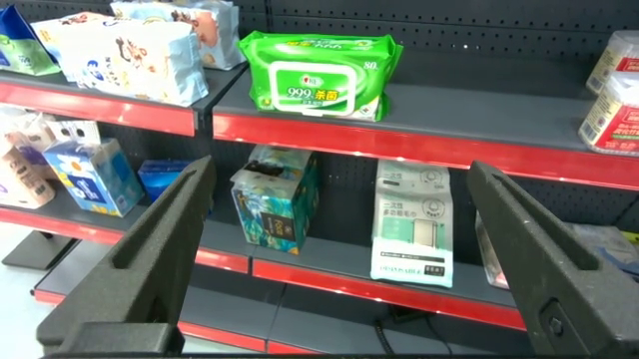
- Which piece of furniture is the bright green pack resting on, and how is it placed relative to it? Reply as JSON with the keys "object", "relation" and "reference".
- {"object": "bright green pack", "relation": "on", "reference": "upper shelf"}
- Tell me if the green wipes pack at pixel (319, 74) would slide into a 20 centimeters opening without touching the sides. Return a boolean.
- true
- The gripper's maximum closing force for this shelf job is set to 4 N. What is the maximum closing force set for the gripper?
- The maximum closing force is set to 4 N.
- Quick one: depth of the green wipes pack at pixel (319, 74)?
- ~41.6 centimeters
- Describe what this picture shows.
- Two dark gripper fingers face black shelves with red front edges, holding a variety of packaged goods in soft packs and boxes.
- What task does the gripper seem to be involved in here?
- Picking or stocking items on store shelves
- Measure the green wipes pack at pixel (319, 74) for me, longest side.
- ~18.1 centimeters
